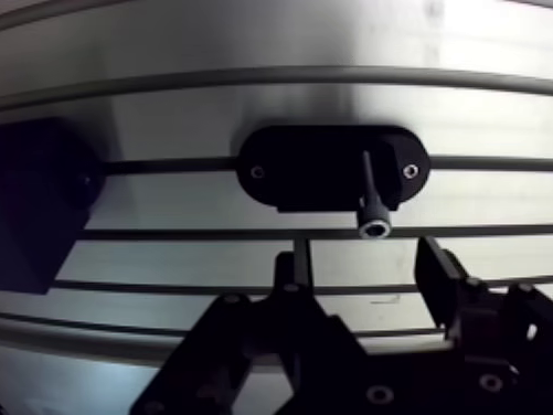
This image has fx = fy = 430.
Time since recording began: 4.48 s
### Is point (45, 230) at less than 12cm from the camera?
no

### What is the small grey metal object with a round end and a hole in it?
It looks like a socket-head bolt or a hex tool.

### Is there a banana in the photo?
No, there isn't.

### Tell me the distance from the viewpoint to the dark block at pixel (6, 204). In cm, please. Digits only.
17.4

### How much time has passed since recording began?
4.48 s

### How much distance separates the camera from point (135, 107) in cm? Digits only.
21.7

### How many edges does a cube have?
12 edges

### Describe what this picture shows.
A robot's dark gripper is in front of a slotted metal surface with a black rounded holder carrying a small metal tool or bolt, and a dark block at the left.

